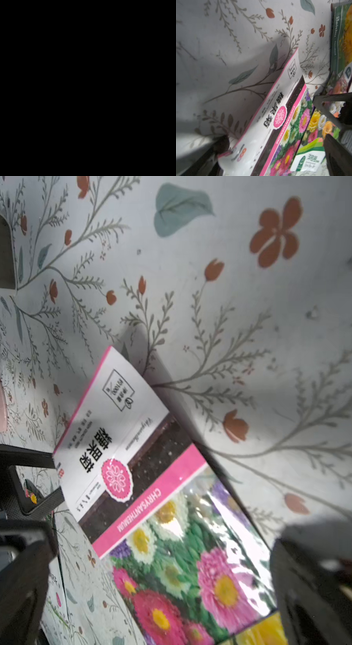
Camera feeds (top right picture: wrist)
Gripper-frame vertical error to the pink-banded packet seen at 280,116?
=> 2 millimeters up
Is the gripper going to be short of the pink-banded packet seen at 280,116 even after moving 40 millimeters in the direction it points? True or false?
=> False
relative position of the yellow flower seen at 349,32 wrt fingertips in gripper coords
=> 145 millimeters to the right; 68 millimeters up; 163 millimeters forward
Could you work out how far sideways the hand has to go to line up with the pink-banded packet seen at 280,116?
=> 7 millimeters to the right
